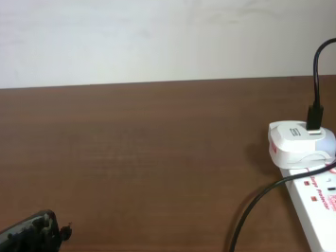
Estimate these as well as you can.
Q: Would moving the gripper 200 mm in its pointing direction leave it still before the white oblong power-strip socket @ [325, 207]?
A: no
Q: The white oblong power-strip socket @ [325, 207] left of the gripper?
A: no
